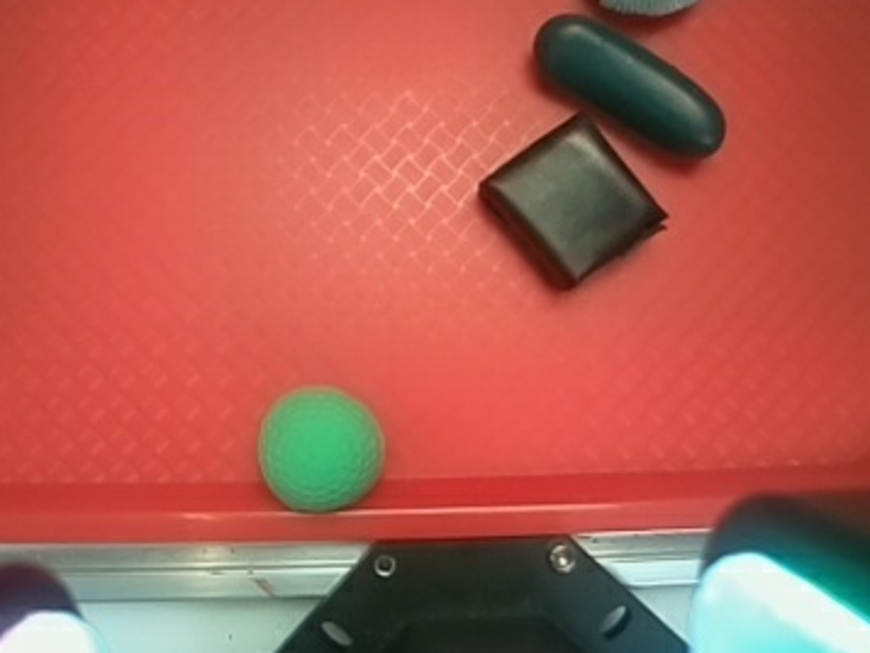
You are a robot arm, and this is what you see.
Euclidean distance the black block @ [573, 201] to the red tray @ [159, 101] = 152 mm
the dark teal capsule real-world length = 71 mm
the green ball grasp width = 40 mm
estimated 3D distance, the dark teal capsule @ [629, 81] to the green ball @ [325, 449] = 159 mm
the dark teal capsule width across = 26 mm
